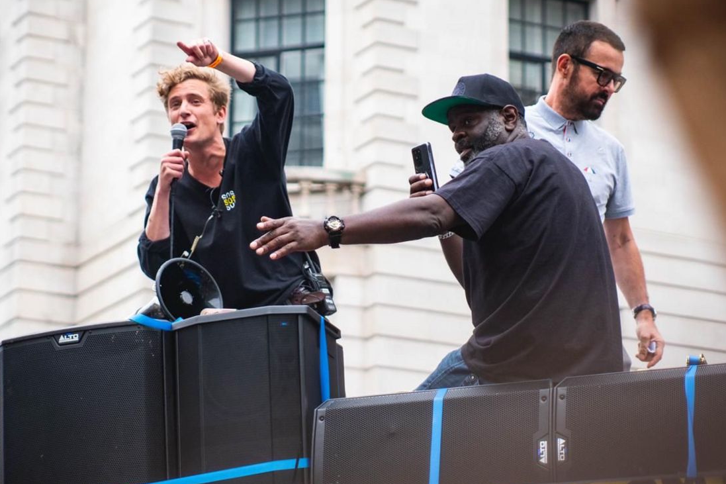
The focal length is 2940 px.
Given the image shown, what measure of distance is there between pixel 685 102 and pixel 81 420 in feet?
22.2

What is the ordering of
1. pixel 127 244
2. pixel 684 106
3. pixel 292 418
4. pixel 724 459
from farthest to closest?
pixel 127 244 → pixel 292 418 → pixel 724 459 → pixel 684 106

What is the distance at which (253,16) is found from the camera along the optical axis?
35.2 metres

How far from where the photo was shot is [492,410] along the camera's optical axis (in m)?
7.96

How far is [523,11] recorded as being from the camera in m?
35.7

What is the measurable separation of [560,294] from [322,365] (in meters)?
1.03

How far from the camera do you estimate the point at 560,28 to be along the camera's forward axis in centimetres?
3549

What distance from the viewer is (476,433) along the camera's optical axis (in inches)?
314

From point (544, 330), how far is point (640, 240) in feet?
86.9

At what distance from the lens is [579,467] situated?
7655mm

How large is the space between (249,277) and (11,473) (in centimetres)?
109

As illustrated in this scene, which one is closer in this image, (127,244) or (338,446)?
(338,446)

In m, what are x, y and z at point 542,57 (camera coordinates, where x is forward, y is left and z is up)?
(35.29, -2.15, 2.22)

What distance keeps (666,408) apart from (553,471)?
1.21ft

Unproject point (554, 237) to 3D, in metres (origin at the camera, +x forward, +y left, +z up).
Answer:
(8.45, -0.55, 0.01)

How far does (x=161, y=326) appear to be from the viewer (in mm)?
9108

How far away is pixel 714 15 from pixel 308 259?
7.57 m

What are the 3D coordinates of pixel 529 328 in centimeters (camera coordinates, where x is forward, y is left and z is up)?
(836, -47, -24)

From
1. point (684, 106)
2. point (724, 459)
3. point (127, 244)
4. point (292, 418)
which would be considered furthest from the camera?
point (127, 244)

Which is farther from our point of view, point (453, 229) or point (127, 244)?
point (127, 244)

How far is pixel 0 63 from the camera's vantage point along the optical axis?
39.3 m

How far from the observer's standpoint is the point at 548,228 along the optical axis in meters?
8.45
